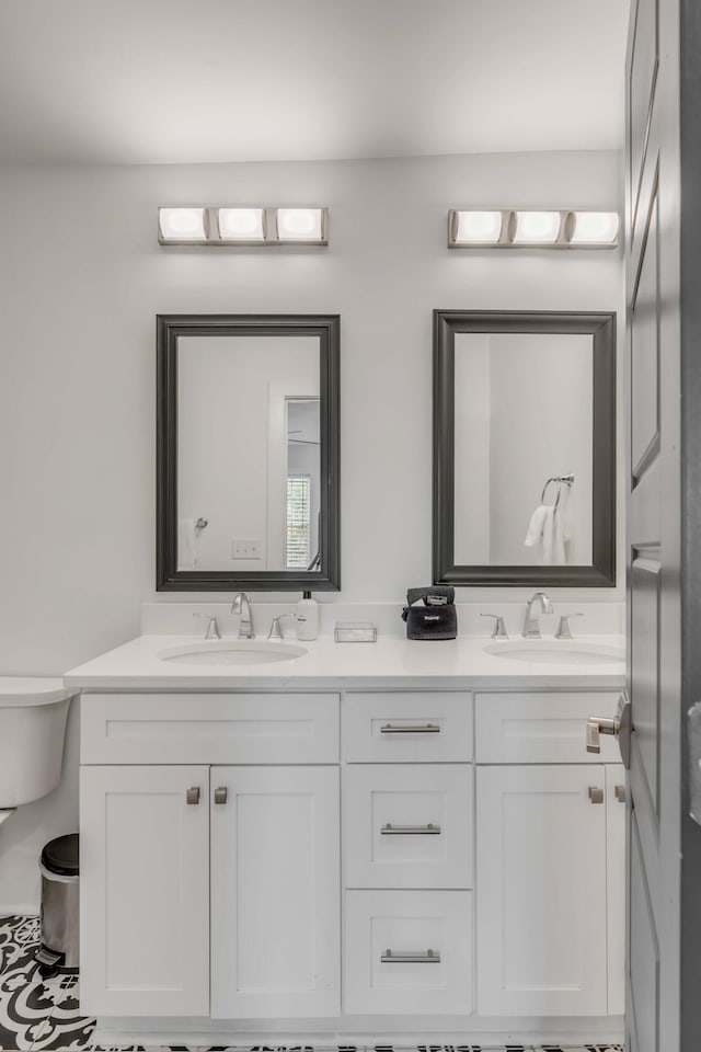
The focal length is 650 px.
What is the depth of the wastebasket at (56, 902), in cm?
184.5
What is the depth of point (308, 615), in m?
2.03
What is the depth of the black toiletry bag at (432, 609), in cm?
197.7
